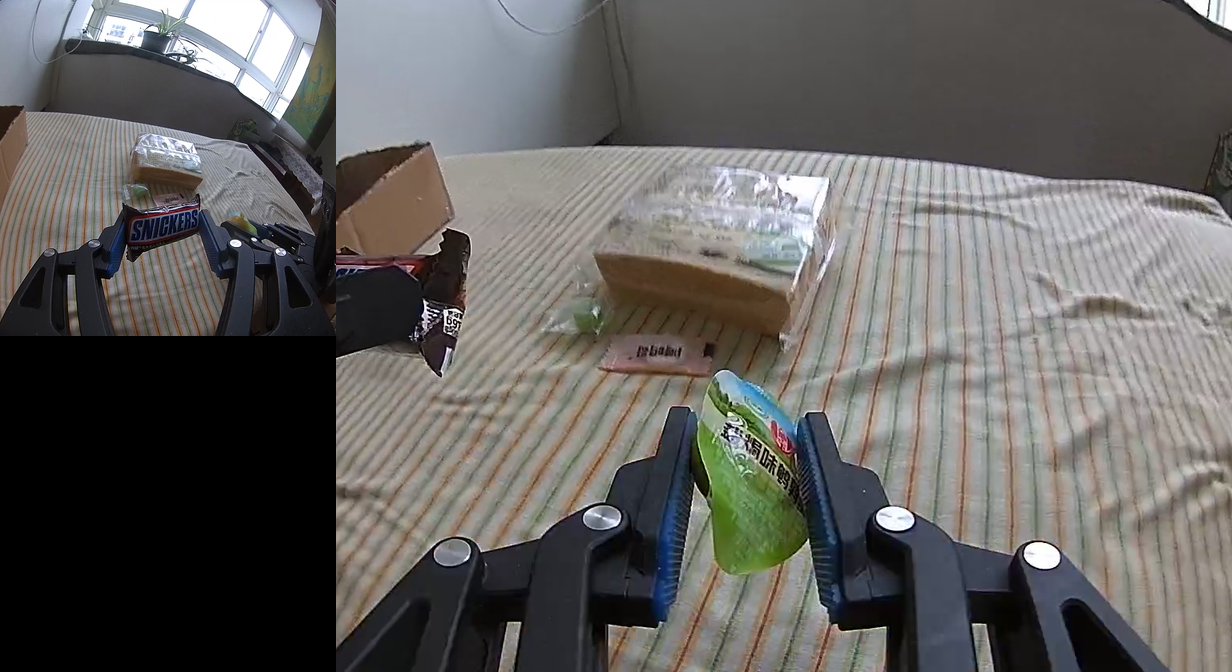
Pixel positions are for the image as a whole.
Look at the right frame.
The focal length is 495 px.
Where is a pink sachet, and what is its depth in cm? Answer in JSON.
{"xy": [657, 354], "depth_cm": 20.9}
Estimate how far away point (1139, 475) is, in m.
0.133
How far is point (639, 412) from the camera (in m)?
0.185
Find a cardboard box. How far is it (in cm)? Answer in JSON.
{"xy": [362, 210], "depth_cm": 24.4}
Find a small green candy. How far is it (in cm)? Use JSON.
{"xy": [582, 315], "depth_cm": 23.5}
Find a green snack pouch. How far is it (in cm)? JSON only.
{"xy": [755, 481], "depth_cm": 9.8}
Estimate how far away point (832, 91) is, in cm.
70.2
